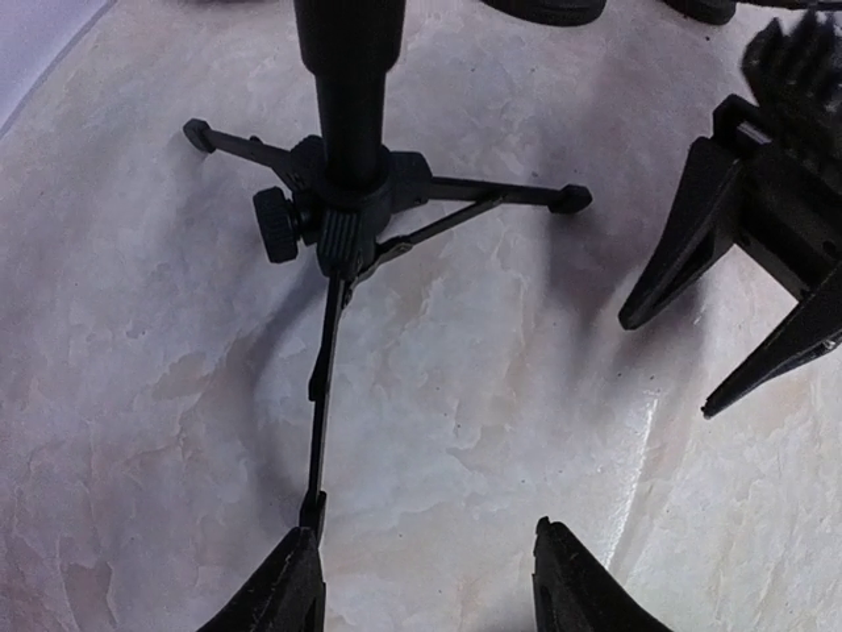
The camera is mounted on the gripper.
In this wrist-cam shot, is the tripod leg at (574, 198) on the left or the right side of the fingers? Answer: right
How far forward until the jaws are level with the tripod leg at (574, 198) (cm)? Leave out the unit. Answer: 14.3
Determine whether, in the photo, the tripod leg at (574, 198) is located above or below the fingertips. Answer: above
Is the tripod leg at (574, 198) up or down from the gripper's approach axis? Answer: up
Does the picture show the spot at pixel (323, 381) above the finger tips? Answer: yes
